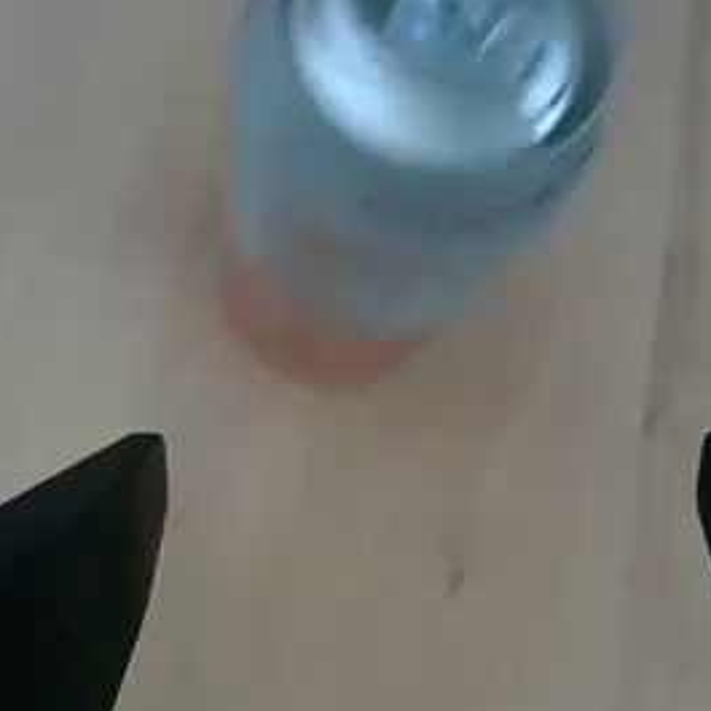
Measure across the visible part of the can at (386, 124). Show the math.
Physical span ≈ 6.0 cm
Opposite edges: (235, 119), (599, 133)
Apparent span = sqrt((599 - 235)^2 + (133 - 119)^2) = 364 px
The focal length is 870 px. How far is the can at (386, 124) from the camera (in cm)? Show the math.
Depth = focal length * physical span / apparent span = 870 * 6.0 / 364 = 14.3 cm
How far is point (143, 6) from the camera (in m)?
0.256
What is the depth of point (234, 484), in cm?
22.8
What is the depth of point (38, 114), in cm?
24.1
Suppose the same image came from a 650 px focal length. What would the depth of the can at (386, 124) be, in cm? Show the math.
Depth = focal length * physical span / apparent span = 650 * 6.0 / 364 = 10.7 cm
